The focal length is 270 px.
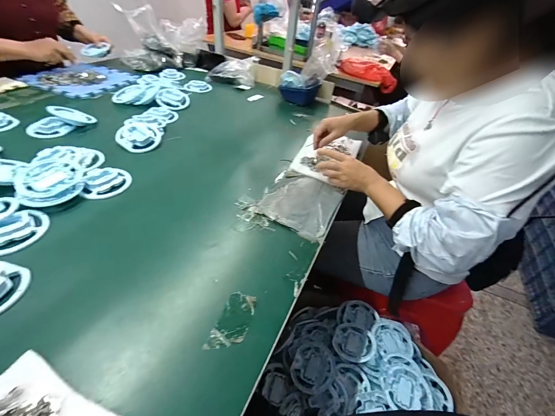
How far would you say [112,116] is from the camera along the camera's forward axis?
2.729ft

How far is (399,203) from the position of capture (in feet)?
1.851

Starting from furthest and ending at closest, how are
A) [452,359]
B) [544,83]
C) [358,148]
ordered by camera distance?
1. [452,359]
2. [358,148]
3. [544,83]

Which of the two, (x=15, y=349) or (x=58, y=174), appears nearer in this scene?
(x=15, y=349)

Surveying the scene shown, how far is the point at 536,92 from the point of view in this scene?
1.282 feet

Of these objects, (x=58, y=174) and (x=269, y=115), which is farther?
(x=269, y=115)

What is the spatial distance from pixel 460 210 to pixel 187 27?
1.411 meters

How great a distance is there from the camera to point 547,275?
137.3 cm

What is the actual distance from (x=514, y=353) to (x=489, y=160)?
133.9 centimetres

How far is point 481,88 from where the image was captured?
50.5 centimetres

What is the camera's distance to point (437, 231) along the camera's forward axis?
0.485m

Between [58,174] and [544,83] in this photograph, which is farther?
[58,174]

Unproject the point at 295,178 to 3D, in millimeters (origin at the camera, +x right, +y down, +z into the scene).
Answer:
(47, -74, 680)

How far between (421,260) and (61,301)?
0.621m

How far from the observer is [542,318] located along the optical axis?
1.342 meters

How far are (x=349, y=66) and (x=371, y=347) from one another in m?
1.520

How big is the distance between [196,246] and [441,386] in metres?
0.687

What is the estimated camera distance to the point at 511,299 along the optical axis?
1.460 m

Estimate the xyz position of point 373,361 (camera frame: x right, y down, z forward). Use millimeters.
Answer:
(243, 390, 683)

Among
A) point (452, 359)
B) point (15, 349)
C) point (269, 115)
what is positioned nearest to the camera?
point (15, 349)

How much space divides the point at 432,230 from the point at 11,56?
136.7cm

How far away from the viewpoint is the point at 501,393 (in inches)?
43.20

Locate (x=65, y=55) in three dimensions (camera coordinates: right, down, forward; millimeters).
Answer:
(-792, -572, 1008)
